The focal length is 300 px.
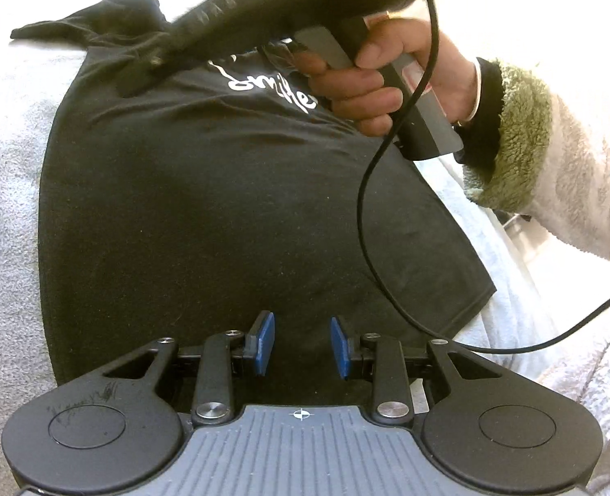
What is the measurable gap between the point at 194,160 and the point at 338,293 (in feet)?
0.431

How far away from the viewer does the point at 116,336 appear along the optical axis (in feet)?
0.359

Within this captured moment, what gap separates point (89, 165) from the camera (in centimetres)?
13.1

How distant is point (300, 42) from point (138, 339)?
15.2cm

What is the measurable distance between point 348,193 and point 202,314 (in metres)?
0.180

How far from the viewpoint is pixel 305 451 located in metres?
0.050

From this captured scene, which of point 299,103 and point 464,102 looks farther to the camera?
point 299,103

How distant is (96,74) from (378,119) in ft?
0.686

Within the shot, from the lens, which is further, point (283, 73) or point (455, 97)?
point (283, 73)

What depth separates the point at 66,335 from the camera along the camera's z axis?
0.093 meters

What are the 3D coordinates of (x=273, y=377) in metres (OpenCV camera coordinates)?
(-0.016, 0.067, 0.147)

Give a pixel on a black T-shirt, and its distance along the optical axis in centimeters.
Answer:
(240, 210), 18.9 centimeters

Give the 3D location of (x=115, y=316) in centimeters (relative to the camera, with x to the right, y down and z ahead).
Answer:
(-8.4, 3.0, 11.3)

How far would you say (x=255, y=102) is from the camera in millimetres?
267

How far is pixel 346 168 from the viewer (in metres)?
0.297

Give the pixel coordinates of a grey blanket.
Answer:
[8,165]

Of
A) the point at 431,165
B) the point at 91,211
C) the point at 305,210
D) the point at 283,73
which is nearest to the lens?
the point at 91,211

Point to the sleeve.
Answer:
(98, 22)

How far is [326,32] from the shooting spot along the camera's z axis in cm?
11.2

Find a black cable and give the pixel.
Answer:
(360,210)

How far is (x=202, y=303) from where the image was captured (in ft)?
0.472
